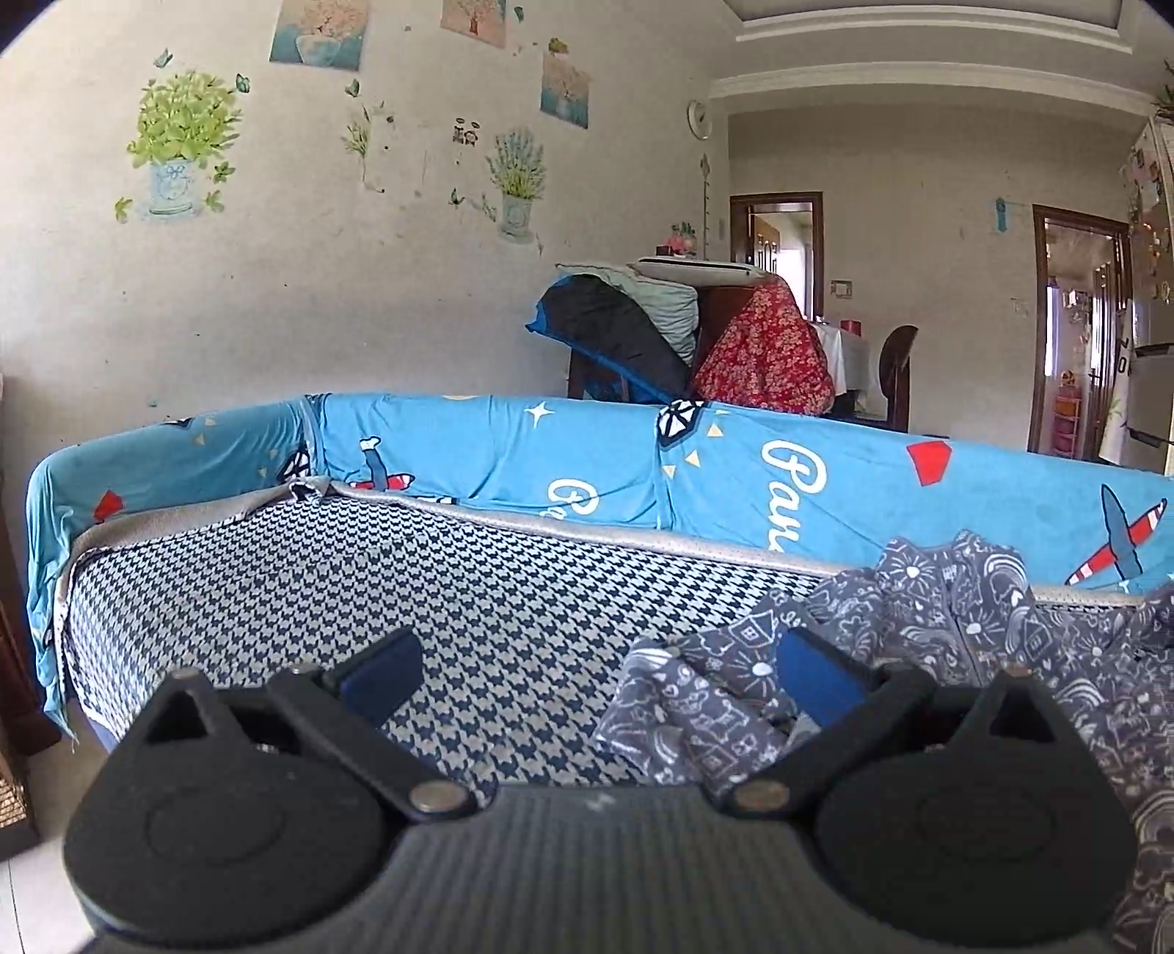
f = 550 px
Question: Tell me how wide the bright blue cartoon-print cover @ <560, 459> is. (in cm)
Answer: 16.9 cm.

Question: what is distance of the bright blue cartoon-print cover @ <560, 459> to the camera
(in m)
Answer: 0.759 m.

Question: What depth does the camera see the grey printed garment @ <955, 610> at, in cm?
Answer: 47.5 cm.

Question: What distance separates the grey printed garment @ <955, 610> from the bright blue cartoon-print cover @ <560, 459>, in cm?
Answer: 54.0 cm.

